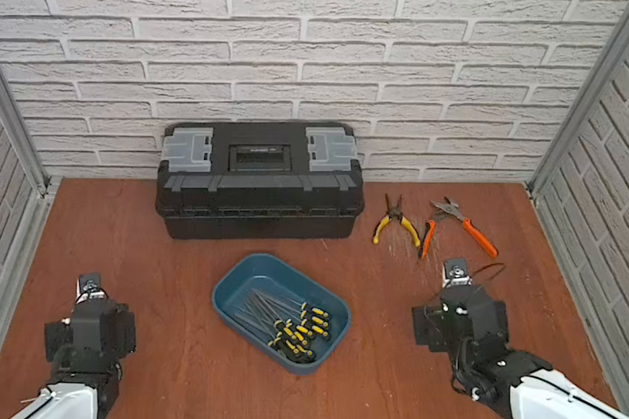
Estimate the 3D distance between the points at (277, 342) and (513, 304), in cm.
47.9
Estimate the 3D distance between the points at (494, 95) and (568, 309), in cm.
45.9
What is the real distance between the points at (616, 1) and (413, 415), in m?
0.82
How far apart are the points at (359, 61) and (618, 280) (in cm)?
64.9
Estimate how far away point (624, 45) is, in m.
0.96
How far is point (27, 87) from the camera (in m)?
1.08
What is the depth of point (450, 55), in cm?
101.9
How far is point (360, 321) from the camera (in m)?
1.00
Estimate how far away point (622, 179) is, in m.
0.98
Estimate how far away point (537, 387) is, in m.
0.58
